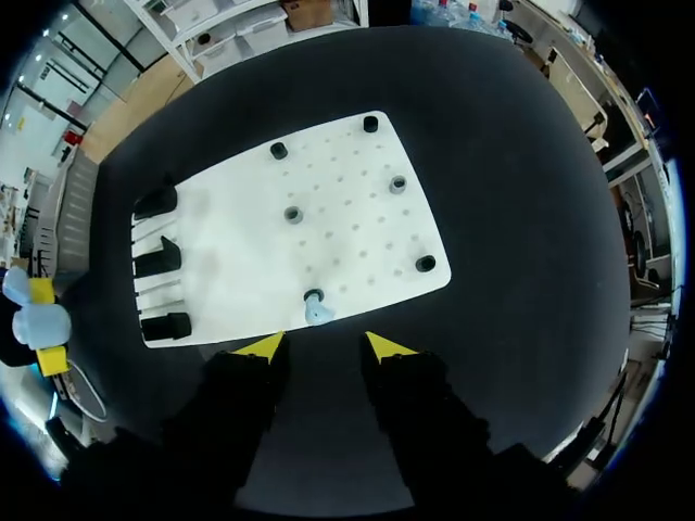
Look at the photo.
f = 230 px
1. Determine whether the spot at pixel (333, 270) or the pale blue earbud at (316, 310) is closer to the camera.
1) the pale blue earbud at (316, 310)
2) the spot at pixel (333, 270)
1) the pale blue earbud at (316, 310)
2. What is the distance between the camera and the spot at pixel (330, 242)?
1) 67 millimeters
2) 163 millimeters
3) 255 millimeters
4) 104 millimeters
2) 163 millimeters
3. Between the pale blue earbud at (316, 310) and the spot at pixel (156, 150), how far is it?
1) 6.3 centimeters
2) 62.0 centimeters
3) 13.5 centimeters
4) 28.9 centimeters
4) 28.9 centimeters
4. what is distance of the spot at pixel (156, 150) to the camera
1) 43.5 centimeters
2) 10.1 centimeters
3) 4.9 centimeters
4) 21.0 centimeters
4) 21.0 centimeters
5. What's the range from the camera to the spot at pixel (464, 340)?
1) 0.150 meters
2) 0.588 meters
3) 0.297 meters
1) 0.150 meters
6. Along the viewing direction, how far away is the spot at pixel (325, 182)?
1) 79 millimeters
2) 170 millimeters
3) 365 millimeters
2) 170 millimeters
